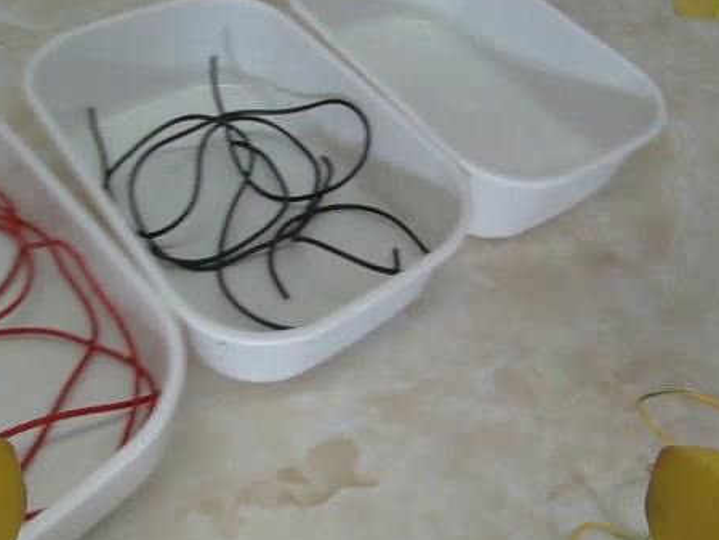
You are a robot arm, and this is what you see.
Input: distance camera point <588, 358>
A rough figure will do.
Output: 35 cm.
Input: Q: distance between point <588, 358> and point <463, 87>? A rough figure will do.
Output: 23 cm
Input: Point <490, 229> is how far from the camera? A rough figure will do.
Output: I'd say 37 cm.
